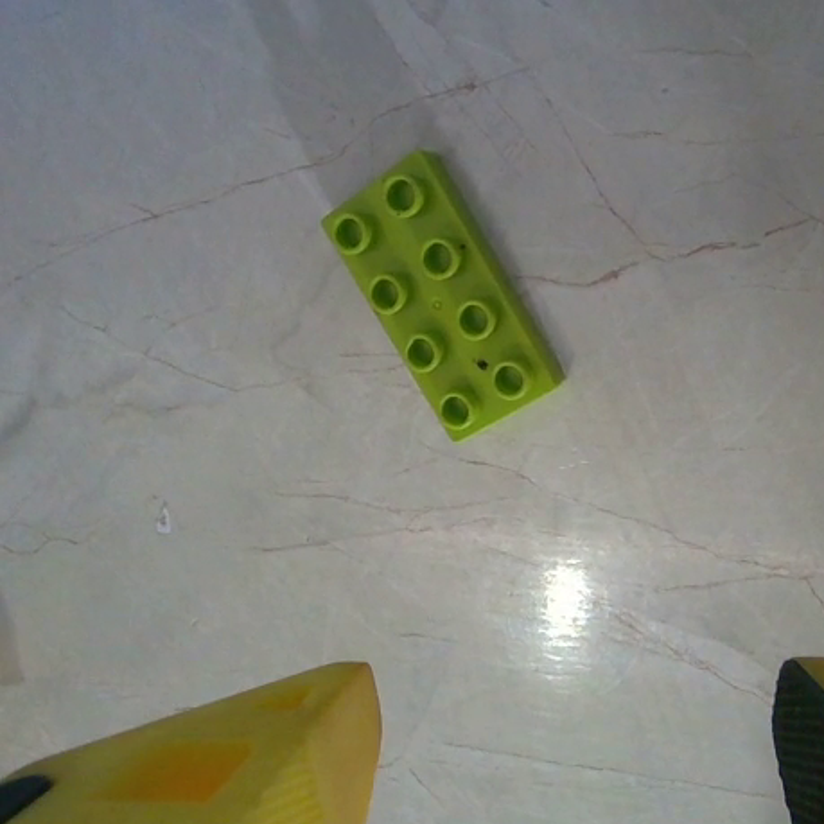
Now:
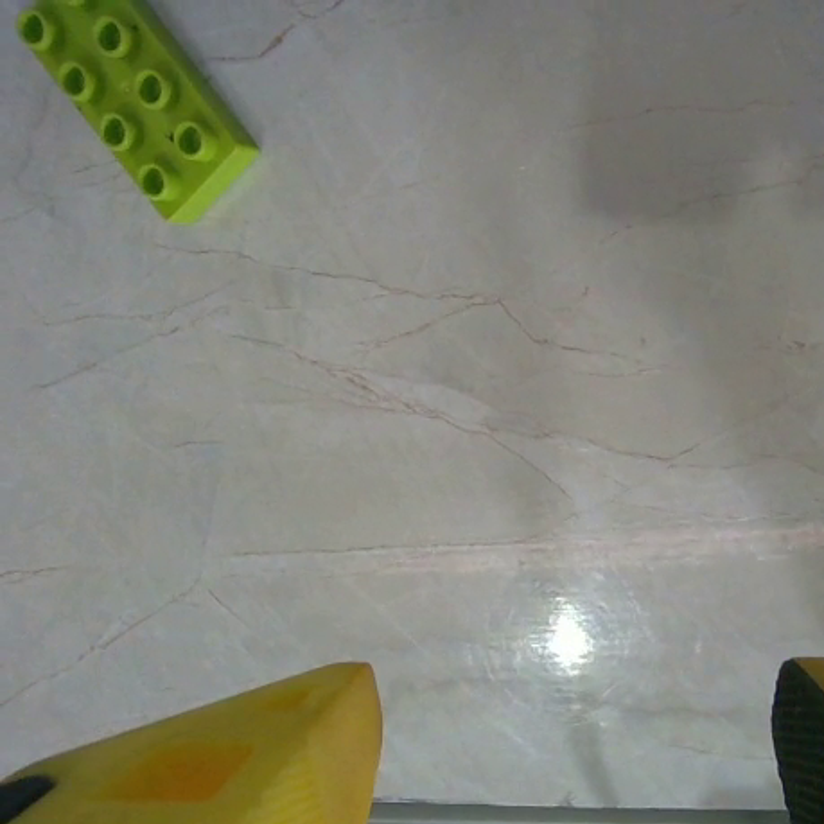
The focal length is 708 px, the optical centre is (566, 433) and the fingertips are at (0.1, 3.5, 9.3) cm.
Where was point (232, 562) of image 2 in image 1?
[442, 750]
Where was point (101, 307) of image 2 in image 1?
[345, 490]
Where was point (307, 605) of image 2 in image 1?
[516, 803]
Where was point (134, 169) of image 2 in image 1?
[433, 392]
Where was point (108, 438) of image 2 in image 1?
[327, 612]
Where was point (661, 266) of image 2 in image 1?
out of view
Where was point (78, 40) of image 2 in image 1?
[395, 252]
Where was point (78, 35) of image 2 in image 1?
[396, 246]
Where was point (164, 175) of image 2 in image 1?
[468, 404]
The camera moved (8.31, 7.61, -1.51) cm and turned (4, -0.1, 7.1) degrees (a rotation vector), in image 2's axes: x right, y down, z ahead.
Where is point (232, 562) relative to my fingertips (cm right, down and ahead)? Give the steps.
Match in image 1: (442, 750)
Lens distortion: small
Without the rotation = (442, 750) rotated by (-4, 0.1, -7.1) degrees = (484, 825)
Shift in y = 825 - 562 = 263 px
Pixels from centre = 825 - 433 = 392 px
Depth = (focal length · move down - pixels from centre · move ahead) / shift = (708 · 7.61 - 392 · (-1.51)) / 263 = (5387.88 - (-591.92)) / 263 = 5979.8 / 263 = 22.7 cm
Right of the camera = (x - centre x) · depth / focal length = (232 - 566) · 22.7 / 708 = -10.7 cm
Down from the camera = (y - centre y) · depth / focal length = (562 - 433) · 22.7 / 708 = 4.1 cm
From the fingertips = (right, down, depth) - fingertips = (-10.7, 4.1, 22.7) - (0.1, 3.5, 9.3) = (-10.8, 0.6, 13.4) cm
Would the fingertips close on that exact spot? no
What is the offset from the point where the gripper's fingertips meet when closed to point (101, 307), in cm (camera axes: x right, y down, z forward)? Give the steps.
Match in image 1: (345, 490)
Lens distortion: small
Without the rotation = (345, 490) rotated by (-4, 0.1, -7.1) degrees = (356, 567)
Shift in y = 567 - 307 = 260 px
Pixels from centre = 567 - 433 = 134 px
Depth = (focal length · move down - pixels from centre · move ahead) / shift = (708 · 7.61 - 134 · (-1.51)) / 260 = (5387.88 - (-202.34)) / 260 = 5590.22 / 260 = 21.5 cm
Right of the camera ≈ -14.3 cm
Down from the camera ≈ -3.9 cm
From the fingertips = (right, down, depth) - fingertips = (-14.3, -3.9, 21.5) - (0.1, 3.5, 9.3) = (-14.4, -7.4, 12.2) cm
Would the fingertips close on that exact spot? no
